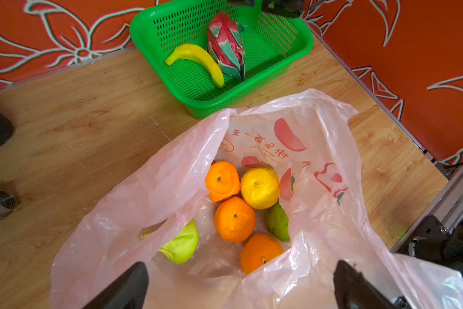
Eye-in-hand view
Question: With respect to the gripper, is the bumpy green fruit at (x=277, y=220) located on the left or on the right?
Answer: The bumpy green fruit at (x=277, y=220)? right.

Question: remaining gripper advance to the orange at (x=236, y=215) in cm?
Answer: 19.6 centimeters forward.

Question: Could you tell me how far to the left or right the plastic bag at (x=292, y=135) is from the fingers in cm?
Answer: My estimate is 7.2 centimeters to the right.

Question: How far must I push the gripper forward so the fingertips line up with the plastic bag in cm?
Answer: Approx. 17.5 centimeters.

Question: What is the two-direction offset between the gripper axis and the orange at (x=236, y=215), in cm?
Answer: To center the orange at (x=236, y=215) on the tool axis, the gripper moves 0.2 centimeters to the left and 13.7 centimeters down.

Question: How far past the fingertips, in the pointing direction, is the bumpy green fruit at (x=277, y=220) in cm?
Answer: 19.5 centimeters.

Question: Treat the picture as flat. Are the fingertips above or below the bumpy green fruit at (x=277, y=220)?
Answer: In the picture, the fingertips are below the bumpy green fruit at (x=277, y=220).

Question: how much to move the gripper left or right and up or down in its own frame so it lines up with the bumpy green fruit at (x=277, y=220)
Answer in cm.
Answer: To center the bumpy green fruit at (x=277, y=220) on the tool axis, the gripper moves 7.1 centimeters to the right and 14.7 centimeters down.

